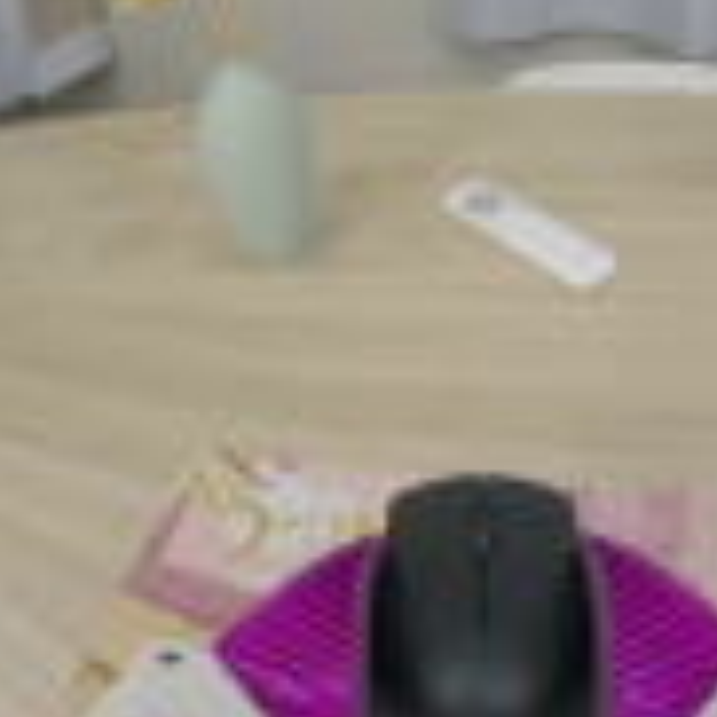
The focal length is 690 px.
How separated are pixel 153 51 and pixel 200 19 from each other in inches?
5.01

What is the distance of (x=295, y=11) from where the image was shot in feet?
3.485

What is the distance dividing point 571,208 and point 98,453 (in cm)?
34.0

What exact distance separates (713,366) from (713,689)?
0.268m

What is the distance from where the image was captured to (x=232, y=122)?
0.387 m

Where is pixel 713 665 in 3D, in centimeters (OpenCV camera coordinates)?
(5.2, 5.0, 8.9)

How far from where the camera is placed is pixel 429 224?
467 mm

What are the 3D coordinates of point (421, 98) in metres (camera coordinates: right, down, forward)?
(0.057, -0.258, 0.653)

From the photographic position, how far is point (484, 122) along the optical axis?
0.588 meters

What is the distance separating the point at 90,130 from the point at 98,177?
0.572ft

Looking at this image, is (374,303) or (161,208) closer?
(374,303)

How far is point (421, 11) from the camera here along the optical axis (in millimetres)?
1004

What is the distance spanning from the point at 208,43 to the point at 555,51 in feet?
2.030

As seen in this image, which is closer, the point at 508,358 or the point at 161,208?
the point at 508,358

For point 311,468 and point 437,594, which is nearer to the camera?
point 437,594

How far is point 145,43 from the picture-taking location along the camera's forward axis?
3.863 ft

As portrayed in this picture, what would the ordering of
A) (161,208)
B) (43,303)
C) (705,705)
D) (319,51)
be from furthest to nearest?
1. (319,51)
2. (161,208)
3. (43,303)
4. (705,705)

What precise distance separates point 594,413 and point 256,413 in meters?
0.170

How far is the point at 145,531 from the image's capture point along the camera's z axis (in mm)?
308

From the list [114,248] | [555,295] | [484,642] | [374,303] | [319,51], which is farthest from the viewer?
[319,51]

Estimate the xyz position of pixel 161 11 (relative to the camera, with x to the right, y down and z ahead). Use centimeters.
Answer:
(-39.2, -61.9, 112.8)

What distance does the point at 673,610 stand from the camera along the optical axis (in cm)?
10.6

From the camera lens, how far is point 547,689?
10.7cm
